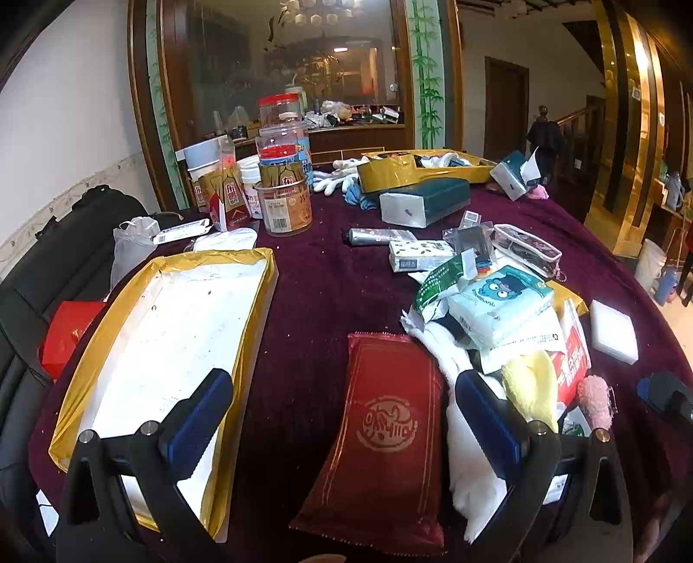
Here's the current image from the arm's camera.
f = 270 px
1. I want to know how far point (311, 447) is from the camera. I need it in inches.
6.2
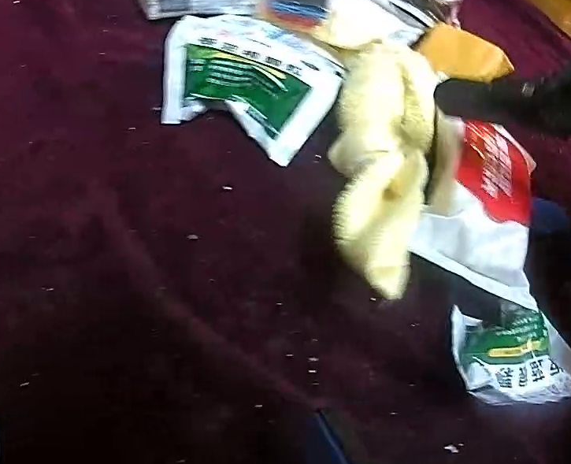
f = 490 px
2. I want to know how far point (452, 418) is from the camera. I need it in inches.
6.6
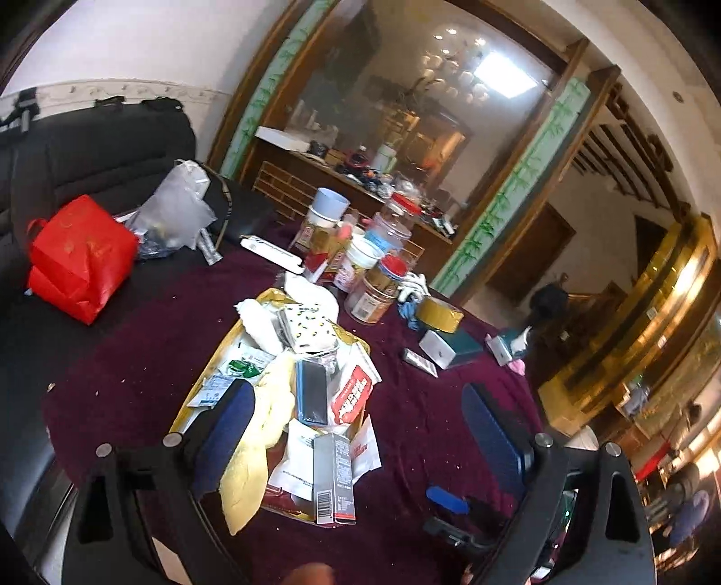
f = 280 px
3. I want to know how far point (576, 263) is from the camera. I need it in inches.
154.2
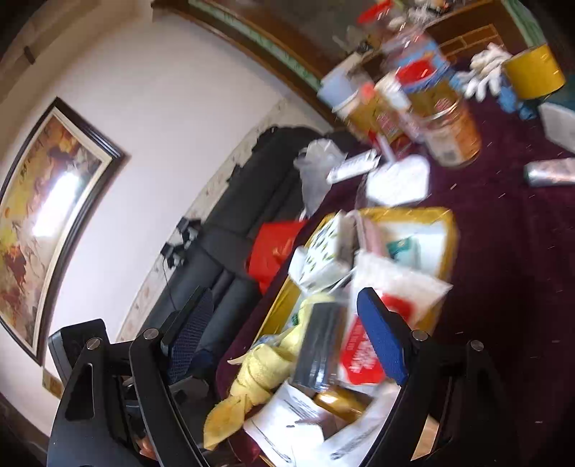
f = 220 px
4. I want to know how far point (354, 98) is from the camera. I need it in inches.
12.3
